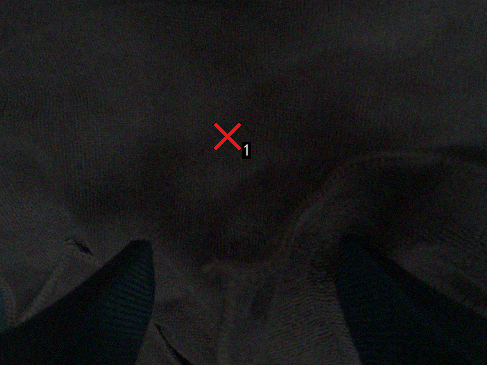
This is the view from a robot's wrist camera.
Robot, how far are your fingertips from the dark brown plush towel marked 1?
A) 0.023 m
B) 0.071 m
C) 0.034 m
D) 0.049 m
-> D)
